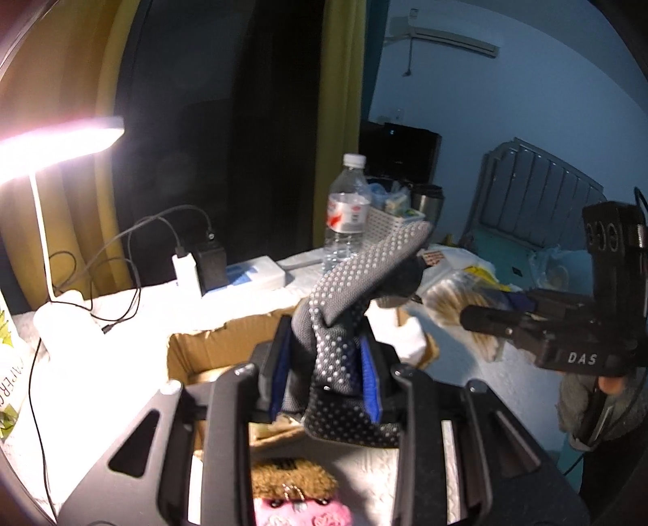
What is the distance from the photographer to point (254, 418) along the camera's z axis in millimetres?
66

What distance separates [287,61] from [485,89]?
5.748 feet

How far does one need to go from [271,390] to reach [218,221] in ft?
2.75

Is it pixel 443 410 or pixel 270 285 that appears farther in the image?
pixel 270 285

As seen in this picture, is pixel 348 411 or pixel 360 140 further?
pixel 360 140

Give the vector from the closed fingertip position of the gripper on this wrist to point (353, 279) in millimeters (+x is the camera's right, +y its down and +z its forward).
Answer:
(14, -27, -24)

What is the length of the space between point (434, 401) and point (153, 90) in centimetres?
78.6

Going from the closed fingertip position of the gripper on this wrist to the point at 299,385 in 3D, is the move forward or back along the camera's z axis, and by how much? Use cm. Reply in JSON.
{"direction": "back", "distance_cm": 3.1}

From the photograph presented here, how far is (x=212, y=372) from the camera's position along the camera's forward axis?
24.2 centimetres

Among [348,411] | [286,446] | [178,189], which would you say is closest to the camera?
[348,411]

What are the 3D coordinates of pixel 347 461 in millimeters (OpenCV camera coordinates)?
(25, 191, 179)

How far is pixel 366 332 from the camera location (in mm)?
102

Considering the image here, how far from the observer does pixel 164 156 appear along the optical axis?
0.56 m

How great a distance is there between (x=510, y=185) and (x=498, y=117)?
59.4 cm

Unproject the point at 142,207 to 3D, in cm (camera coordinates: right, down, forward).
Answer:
(-51.7, -15.6, 56.7)

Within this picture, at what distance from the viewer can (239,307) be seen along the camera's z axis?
1.160 ft

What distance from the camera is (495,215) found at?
1709 millimetres

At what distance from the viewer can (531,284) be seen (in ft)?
3.77

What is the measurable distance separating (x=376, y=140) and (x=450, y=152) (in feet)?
2.30

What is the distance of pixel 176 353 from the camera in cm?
20.9

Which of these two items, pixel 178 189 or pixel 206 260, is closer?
pixel 206 260

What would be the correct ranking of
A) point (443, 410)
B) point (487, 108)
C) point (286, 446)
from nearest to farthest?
point (443, 410), point (286, 446), point (487, 108)

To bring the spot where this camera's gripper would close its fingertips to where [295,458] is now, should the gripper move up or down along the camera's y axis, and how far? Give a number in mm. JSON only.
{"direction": "down", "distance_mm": 135}

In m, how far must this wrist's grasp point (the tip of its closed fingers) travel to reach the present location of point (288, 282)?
0.31

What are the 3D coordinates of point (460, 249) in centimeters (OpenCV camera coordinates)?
(33.8, -2.9, 53.7)

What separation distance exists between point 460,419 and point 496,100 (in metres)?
2.36

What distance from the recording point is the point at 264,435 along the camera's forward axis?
0.581ft
